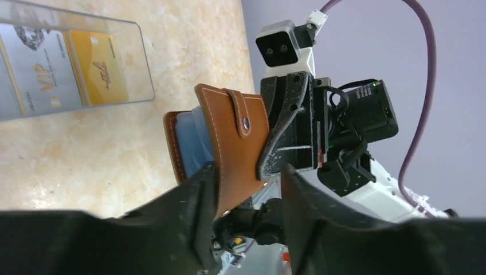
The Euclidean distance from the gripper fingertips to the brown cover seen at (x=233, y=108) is five centimetres.
